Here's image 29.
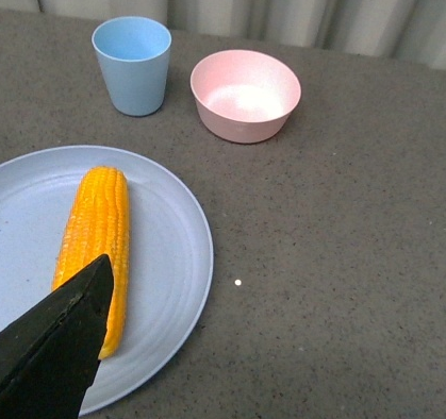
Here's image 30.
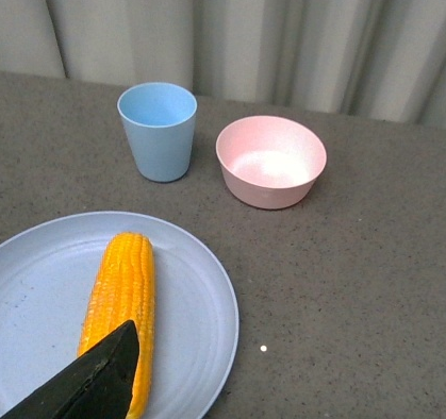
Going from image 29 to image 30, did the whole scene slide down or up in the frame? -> down
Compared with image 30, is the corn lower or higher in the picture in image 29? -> higher
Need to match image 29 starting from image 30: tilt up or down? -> down
